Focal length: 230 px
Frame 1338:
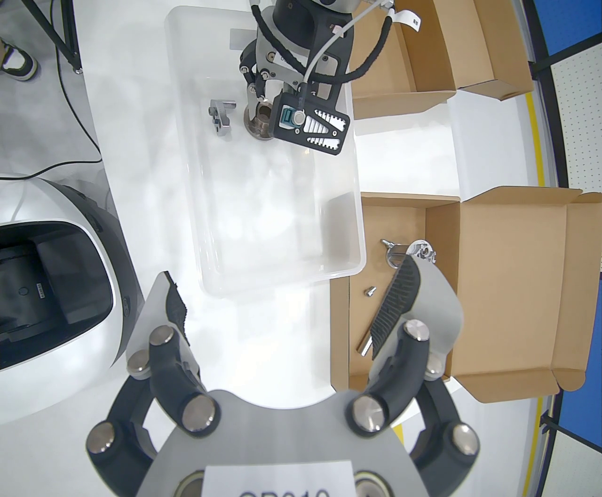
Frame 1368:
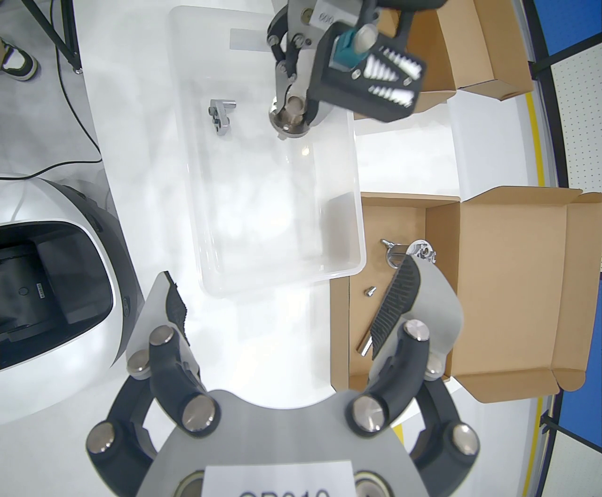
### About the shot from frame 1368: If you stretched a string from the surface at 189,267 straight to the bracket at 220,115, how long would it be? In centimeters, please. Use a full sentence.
The vector from the surface at 189,267 to the bracket at 220,115 has a length of 21.4 centimeters.

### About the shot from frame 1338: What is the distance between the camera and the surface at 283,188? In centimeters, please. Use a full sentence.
The camera is separated from the surface at 283,188 by 34.6 centimeters.

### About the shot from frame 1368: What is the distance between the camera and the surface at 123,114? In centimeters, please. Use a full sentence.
The distance from the camera to the surface at 123,114 is 28.0 centimeters.

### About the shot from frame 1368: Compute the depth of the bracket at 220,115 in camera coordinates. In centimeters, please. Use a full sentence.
The camera is separated from the bracket at 220,115 by 29.7 centimeters.

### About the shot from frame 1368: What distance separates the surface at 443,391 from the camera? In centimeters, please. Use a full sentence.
The scene depth at the surface at 443,391 is 7.3 centimeters.

